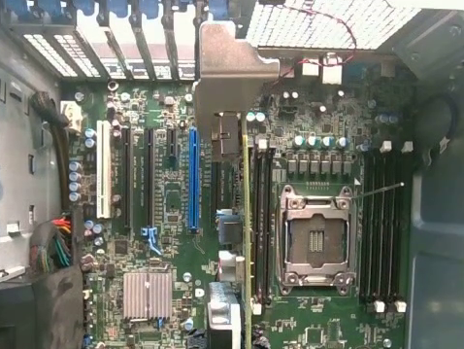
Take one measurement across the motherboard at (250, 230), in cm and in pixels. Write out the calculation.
Actual size ≈ 30.6 cm
Edges: (85, 242), (408, 220)
Apparent size = √((408 − 85)² + (242 − 220)²) = 324 px
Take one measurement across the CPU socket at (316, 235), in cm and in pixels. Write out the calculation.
Actual size ≈ 8.4 cm
Edges: (315, 285), (317, 196)
Apparent size = √((317 − 315)² + (285 − 196)²) = 89 px
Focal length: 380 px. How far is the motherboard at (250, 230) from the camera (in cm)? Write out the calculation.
Depth = focal length × actual size / apparent size = 380 × 30.6 / 324 = 35.9 cm
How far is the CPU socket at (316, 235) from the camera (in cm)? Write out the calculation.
Depth = focal length × actual size / apparent size = 380 × 8.4 / 89 = 35.9 cm
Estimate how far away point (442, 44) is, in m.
0.263
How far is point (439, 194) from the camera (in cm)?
32.6
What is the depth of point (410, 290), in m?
0.361
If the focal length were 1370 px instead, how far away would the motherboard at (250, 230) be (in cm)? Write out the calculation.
Depth = focal length × actual size / apparent size = 1370 × 30.6 / 324 = 129.4 cm
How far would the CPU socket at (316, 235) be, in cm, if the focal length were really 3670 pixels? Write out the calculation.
Depth = focal length × actual size / apparent size = 3670 × 8.4 / 89 = 346.4 cm
